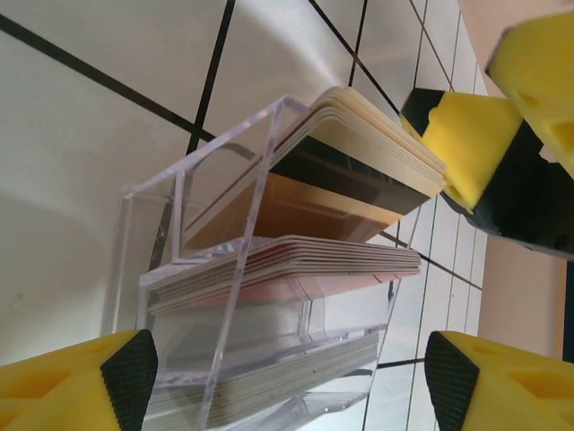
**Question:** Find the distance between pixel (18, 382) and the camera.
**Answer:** About 6.7 cm.

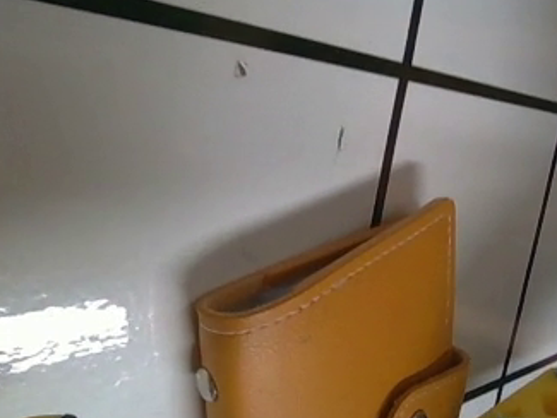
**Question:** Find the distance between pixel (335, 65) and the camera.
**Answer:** About 14.1 cm.

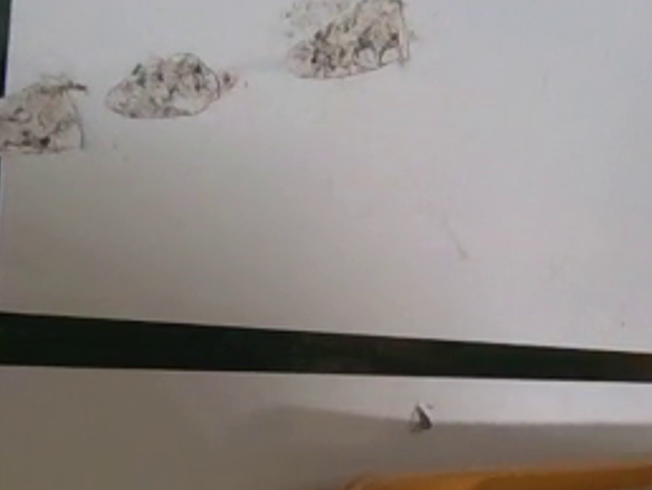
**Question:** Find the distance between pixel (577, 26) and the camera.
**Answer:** About 11.8 cm.

